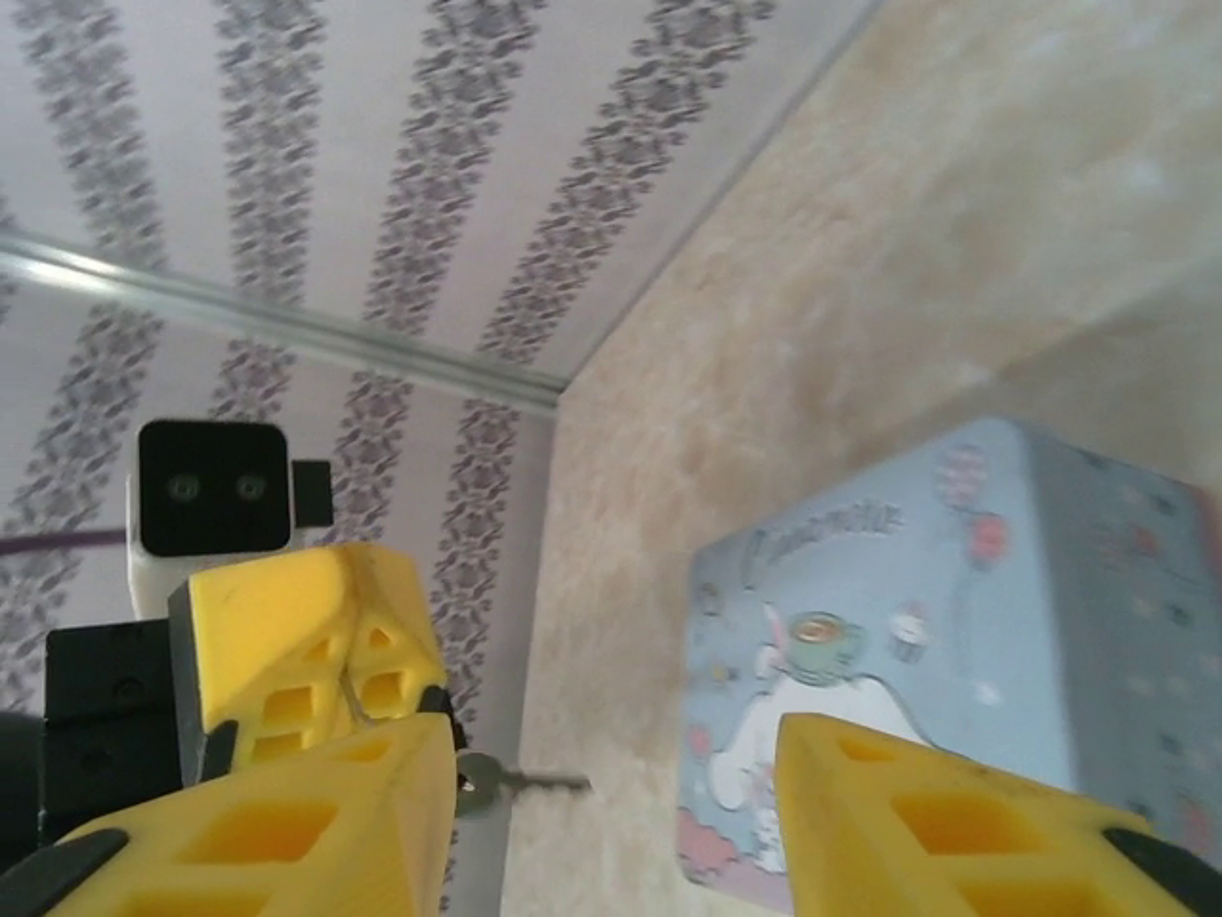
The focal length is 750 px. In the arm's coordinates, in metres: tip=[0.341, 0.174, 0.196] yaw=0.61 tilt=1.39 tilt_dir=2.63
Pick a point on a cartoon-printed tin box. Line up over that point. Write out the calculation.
Cartoon-printed tin box: pixel (999, 600)
Spot straight below the gripper: right of the picture
Error right in the picture ~ -0.024 m
Error up in the picture ~ 0.052 m
Picture right, in the arm's axes = (cos(yaw), sin(yaw)) = (cos(0.61), sin(0.61)) = (0.820, 0.573)
Picture up, in the arm's axes = (-sin(yaw), cos(yaw)) = (-0.573, 0.820)
Move = error right * picture right + error up * picture up = -0.024 * (0.820, 0.573) + 0.052 * (-0.573, 0.820) = (-0.049, 0.029) m
Target = tip + move = (0.341, 0.174) + (-0.049, 0.029) = (0.292, 0.203) m
Distance to move = sqrt((-0.049)**2 + 0.029**2) = 0.057 m
Lined up already (within 0.02 m)? 0.057 >= 0.02, so no
